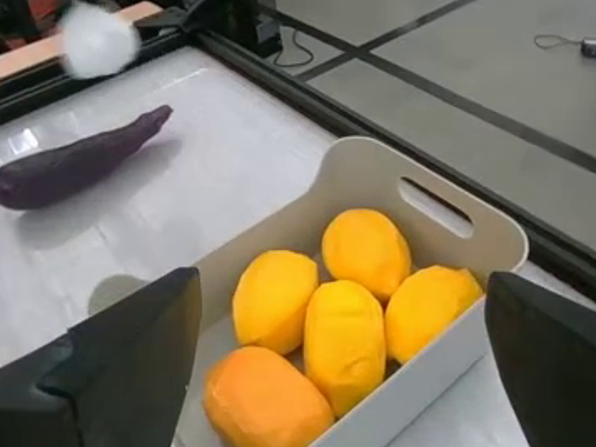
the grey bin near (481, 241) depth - 29.6 centimeters
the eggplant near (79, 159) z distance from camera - 44.7 centimeters
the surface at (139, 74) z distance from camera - 61.6 centimeters
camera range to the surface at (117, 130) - 47.3 centimeters
